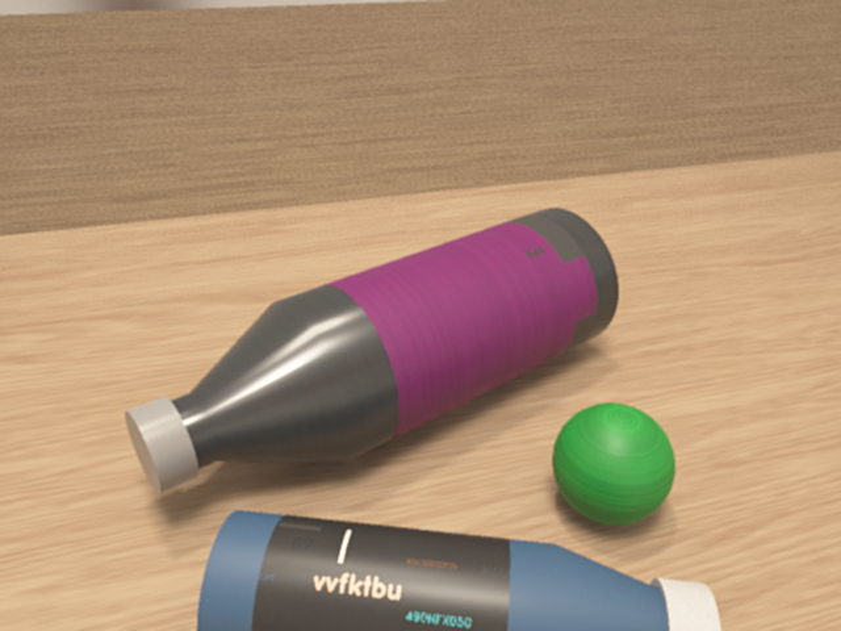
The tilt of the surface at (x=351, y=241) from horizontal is 0°.
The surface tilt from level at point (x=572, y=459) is 64°.
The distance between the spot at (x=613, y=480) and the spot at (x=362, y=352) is 9.5 cm.
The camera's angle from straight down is 57°.
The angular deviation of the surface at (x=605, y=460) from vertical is 41°.
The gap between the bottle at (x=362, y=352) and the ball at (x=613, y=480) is 3.7 cm.
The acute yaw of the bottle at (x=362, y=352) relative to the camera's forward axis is 52°.
